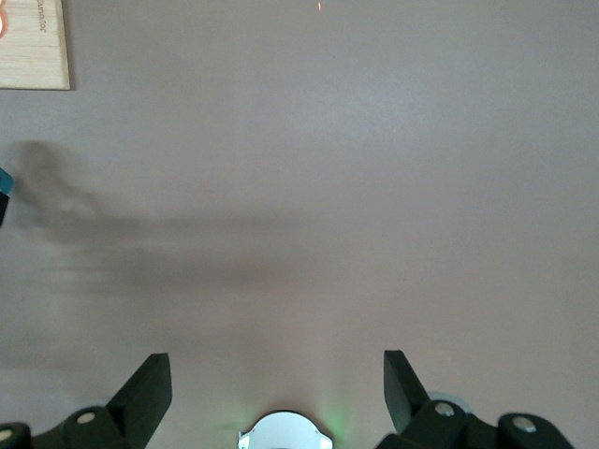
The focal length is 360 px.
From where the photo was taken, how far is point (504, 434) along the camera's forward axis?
0.094 m

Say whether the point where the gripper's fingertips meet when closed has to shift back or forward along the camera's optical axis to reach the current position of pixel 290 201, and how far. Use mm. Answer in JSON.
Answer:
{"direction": "forward", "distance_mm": 473}

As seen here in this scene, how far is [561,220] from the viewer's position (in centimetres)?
63.6

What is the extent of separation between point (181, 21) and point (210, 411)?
719mm

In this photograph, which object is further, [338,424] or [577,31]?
[338,424]

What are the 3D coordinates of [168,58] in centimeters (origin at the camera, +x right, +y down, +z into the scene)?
(-22.0, -27.6, 59.3)

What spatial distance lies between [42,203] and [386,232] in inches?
24.34

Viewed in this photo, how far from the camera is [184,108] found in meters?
0.608

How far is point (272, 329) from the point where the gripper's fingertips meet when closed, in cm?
54.3

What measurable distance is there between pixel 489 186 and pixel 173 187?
0.552 metres

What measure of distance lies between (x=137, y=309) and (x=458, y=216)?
615 millimetres

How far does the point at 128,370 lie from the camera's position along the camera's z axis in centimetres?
71.1

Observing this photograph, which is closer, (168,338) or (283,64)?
(283,64)

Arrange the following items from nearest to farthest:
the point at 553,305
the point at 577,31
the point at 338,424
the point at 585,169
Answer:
the point at 577,31 → the point at 585,169 → the point at 553,305 → the point at 338,424

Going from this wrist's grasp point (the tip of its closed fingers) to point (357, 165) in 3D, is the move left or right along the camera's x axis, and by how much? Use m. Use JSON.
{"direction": "right", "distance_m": 0.107}

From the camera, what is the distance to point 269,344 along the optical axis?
693 mm

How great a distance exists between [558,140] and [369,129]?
322mm

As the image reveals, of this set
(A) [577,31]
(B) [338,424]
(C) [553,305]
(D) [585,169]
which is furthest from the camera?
(B) [338,424]

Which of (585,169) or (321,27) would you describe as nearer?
(321,27)

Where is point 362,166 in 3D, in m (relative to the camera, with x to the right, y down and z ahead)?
(0.105, -0.102, 0.623)

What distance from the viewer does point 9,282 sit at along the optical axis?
2.220 feet

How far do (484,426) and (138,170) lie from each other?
2.113 ft

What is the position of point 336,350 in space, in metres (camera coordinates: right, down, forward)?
(0.066, 0.239, 0.693)

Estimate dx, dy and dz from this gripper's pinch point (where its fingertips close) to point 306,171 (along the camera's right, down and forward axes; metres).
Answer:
(0.019, -0.154, 0.463)

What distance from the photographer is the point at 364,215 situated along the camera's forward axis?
0.640 metres

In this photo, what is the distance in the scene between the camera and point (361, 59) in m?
0.588

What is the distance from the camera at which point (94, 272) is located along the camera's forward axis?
0.670m
